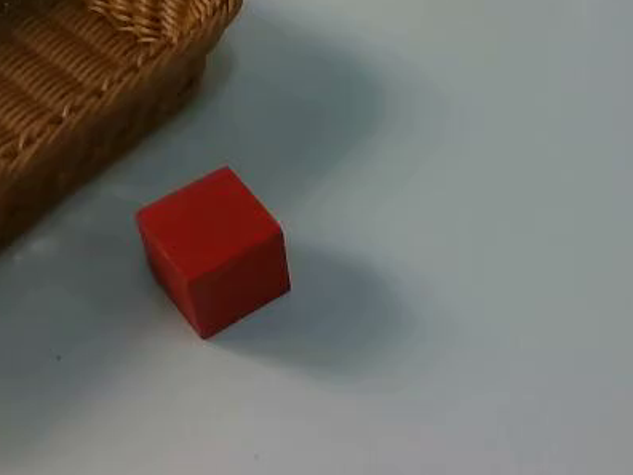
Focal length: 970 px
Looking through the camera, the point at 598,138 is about 52.4 cm away.
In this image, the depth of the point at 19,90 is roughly 55.8 cm.
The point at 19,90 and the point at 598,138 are 32.3 cm apart.
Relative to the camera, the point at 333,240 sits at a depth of 48.7 cm.
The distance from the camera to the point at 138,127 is 52.3 cm.
